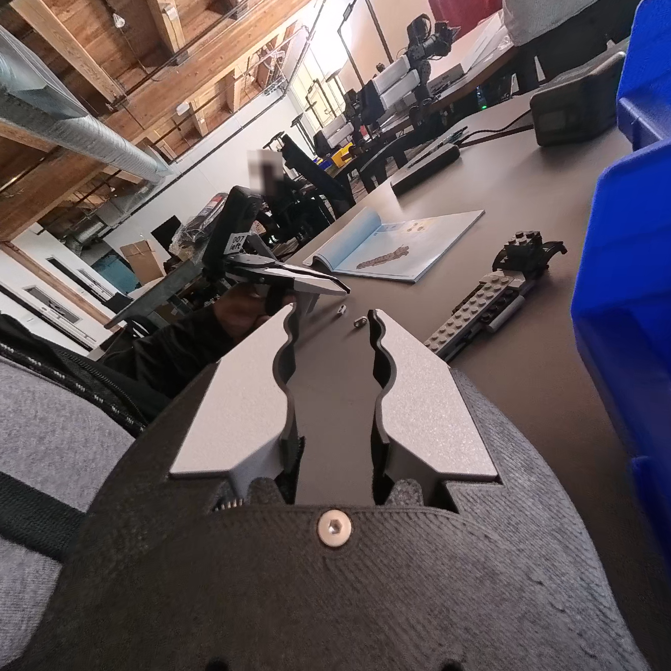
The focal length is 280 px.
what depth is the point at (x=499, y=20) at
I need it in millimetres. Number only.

1229

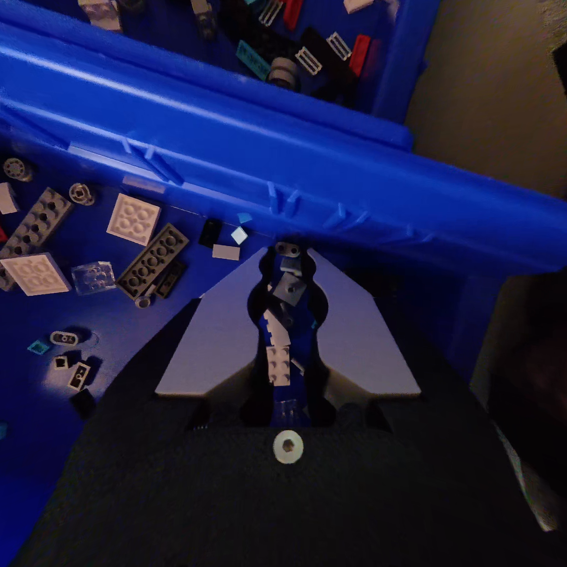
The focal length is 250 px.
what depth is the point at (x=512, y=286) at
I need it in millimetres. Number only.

161

